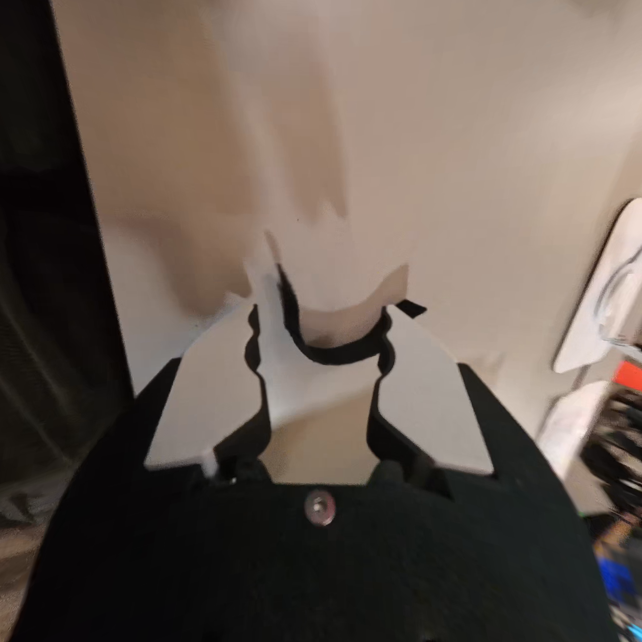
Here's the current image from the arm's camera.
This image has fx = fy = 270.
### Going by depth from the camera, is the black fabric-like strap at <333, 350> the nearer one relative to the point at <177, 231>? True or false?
false

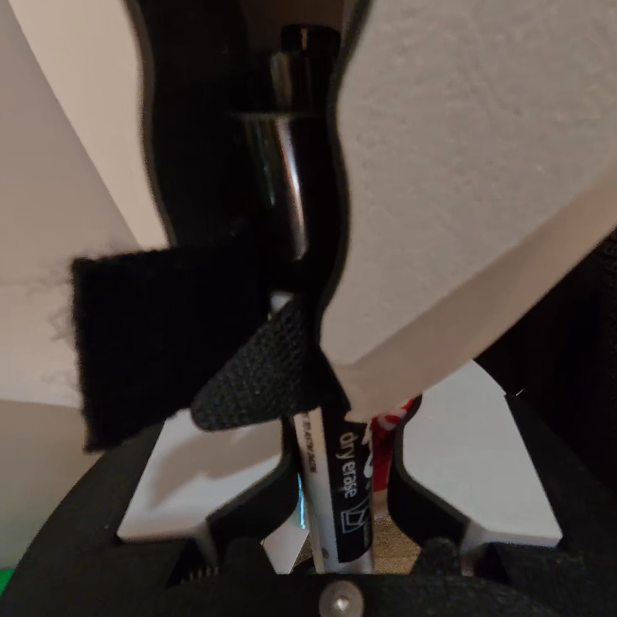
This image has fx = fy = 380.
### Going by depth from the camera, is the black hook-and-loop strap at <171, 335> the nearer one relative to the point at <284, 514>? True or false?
true

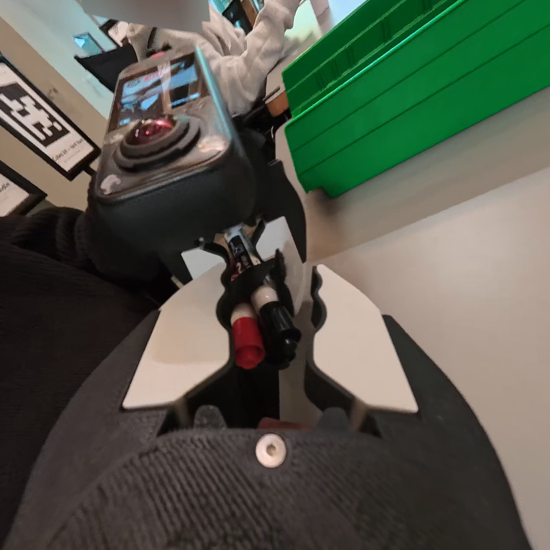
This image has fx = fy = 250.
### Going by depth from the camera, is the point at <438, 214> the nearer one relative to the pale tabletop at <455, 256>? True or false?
false

